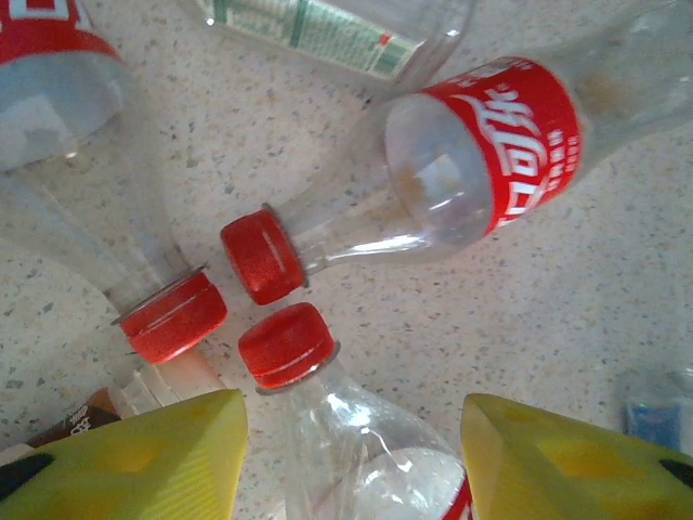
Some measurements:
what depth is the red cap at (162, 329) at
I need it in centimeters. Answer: 12.2 cm
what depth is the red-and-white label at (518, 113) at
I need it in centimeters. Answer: 14.2 cm
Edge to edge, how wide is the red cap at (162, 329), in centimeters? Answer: 1.8 cm
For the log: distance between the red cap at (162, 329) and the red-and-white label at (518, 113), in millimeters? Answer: 133 mm
